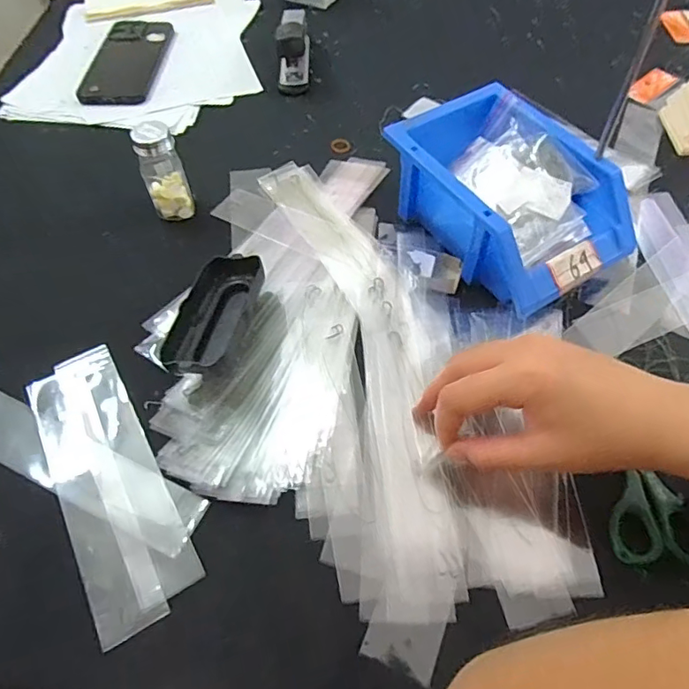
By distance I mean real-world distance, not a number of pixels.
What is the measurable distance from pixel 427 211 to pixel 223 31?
405 millimetres

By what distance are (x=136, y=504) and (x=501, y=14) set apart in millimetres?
733

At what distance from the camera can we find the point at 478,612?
0.994 feet

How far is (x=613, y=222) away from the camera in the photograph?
40.7 centimetres

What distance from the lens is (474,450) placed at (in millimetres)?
312

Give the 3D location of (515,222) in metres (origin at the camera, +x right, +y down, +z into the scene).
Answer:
(0.136, -0.098, 0.417)

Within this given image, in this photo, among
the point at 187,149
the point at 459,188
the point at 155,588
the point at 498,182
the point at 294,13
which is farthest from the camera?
the point at 294,13

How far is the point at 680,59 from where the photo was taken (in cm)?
61.2

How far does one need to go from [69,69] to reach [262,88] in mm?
221

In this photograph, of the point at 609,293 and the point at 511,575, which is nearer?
the point at 511,575

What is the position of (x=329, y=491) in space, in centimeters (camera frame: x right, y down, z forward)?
(-0.9, 9.5, 33.8)

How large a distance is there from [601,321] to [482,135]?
0.18 metres

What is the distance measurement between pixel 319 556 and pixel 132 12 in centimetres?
69.3

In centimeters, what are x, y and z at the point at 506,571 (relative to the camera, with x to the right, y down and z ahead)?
(9.7, 13.6, 31.4)

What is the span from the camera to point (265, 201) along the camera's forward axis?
0.48 m

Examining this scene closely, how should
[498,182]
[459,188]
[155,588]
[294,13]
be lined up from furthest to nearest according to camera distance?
[294,13], [498,182], [459,188], [155,588]

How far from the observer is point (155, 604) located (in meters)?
0.30

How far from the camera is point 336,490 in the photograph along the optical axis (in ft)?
1.11

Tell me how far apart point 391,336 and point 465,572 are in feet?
0.56

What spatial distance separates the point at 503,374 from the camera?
287 mm

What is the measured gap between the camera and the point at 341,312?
0.41 m

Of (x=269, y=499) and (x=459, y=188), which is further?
(x=459, y=188)

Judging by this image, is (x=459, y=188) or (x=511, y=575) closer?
(x=511, y=575)
